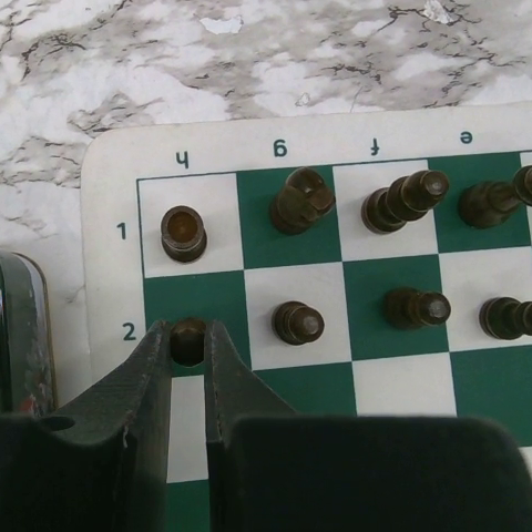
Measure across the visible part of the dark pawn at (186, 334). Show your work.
Physical span ≈ 1.7 cm
Endpoints: (185, 366), (188, 318)
Apparent span = √((188 - 185)² + (366 - 318)²) = 48 px
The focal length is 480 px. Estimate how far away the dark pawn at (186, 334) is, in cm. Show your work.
Distance = focal length × physical span / apparent span = 480 × 1.7 / 48 = 17.0 cm
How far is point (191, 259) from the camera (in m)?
0.177
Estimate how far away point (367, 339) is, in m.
0.178
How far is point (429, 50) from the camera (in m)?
0.190
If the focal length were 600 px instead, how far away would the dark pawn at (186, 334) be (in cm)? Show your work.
Distance = focal length × physical span / apparent span = 600 × 1.7 / 48 = 21.2 cm
